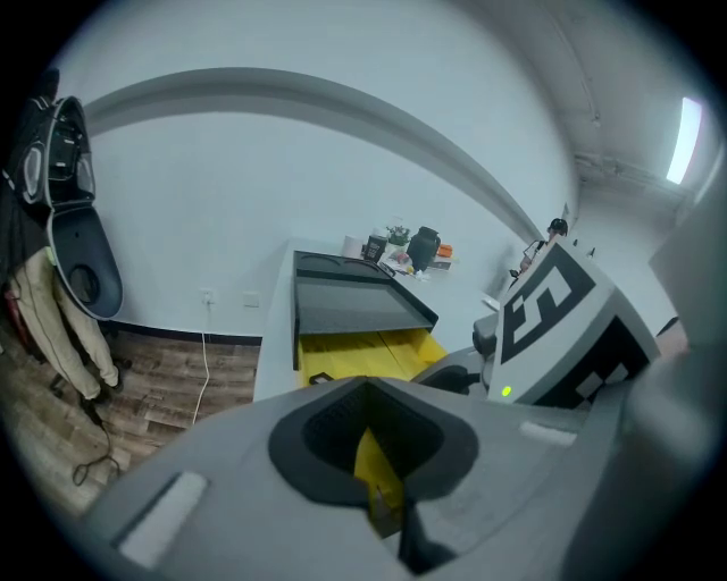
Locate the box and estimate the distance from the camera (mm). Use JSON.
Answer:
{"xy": [352, 352], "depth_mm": 244}

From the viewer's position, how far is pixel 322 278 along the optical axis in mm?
311

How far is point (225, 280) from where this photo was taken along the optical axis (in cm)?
82.6

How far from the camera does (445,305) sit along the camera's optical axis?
21.60 inches

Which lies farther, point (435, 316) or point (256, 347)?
point (256, 347)

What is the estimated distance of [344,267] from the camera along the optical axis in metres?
0.361

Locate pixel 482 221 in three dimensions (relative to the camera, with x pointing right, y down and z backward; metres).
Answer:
(0.988, -0.606, -1.239)

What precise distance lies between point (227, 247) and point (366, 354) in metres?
0.960

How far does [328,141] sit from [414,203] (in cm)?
60.9

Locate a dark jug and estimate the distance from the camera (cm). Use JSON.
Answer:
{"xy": [423, 246], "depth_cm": 81.8}

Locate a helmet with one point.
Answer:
(85, 255)

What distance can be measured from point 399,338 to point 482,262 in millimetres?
1630

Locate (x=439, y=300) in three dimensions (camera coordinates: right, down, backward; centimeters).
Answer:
(25.9, 2.7, -58.2)

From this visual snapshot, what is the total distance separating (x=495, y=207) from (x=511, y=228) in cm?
42.9

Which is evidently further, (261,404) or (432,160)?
(432,160)

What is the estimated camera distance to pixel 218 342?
3.167 feet

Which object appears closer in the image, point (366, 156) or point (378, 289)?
point (378, 289)

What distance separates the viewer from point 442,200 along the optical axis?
1.035m

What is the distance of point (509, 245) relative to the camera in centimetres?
151.8

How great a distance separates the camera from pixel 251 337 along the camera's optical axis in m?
1.039
